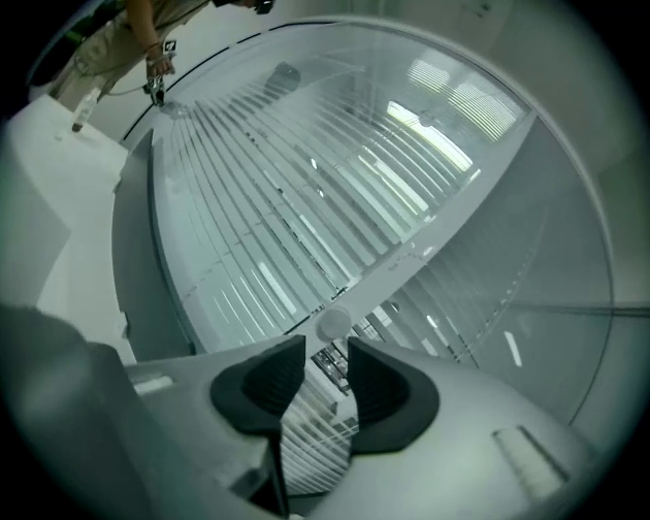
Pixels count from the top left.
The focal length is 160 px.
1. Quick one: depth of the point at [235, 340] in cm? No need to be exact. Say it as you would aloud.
Seventeen centimetres.
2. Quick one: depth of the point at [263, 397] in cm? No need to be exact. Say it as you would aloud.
Six centimetres.
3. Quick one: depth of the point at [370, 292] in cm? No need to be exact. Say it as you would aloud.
Fourteen centimetres.
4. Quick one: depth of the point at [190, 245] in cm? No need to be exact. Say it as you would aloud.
Twenty centimetres.
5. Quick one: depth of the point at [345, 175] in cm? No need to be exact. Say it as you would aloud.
Twenty centimetres.
